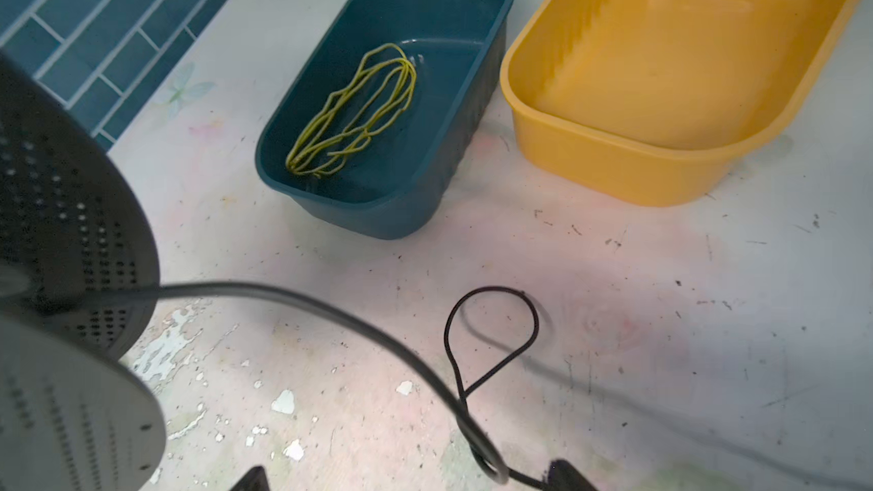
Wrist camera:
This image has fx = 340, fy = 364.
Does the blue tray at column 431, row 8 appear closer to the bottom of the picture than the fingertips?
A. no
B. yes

A

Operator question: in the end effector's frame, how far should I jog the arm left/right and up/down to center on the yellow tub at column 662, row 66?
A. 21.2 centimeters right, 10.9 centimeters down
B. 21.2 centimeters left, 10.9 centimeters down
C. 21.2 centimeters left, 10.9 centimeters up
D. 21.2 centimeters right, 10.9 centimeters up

D

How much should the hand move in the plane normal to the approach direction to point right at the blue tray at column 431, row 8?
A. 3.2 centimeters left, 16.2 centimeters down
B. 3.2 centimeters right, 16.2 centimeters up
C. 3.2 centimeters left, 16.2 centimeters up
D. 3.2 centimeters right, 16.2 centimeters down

B

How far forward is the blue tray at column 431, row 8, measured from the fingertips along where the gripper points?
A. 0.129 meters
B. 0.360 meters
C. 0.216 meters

B

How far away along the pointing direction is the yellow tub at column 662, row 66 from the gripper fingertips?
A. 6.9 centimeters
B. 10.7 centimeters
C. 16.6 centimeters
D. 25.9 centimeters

D

